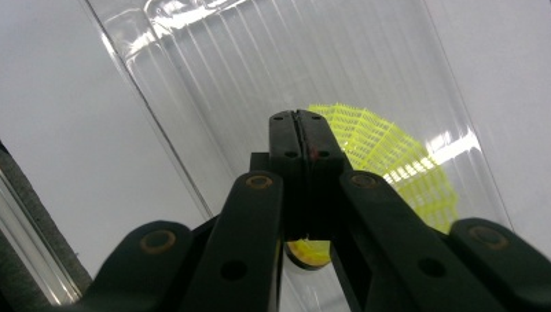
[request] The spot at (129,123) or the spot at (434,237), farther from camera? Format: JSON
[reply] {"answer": "spot at (129,123)"}
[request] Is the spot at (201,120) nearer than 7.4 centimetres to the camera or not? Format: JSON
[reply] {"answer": false}
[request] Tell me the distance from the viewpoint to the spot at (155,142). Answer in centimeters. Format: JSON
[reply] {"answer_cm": 18.3}
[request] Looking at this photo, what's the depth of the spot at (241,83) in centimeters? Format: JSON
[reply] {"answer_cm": 18.0}
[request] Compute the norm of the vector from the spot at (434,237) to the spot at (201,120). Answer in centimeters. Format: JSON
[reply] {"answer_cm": 15.0}
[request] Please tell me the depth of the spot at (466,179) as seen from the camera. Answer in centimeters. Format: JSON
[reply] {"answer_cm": 19.5}
